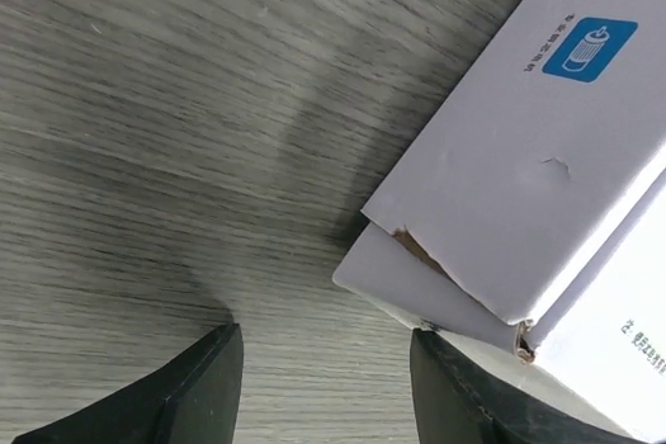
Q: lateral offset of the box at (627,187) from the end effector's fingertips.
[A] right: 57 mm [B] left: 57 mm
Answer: [A] right: 57 mm
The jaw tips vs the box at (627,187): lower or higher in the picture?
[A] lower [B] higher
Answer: [A] lower
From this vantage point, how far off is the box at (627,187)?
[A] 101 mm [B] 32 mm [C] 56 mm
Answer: [A] 101 mm
